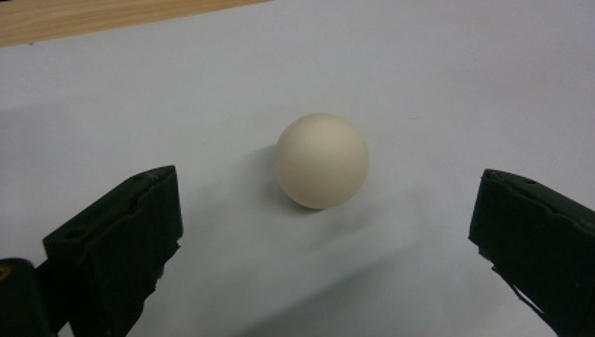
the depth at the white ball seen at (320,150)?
~0.114 meters.
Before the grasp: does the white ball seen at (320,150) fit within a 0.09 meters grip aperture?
Yes.
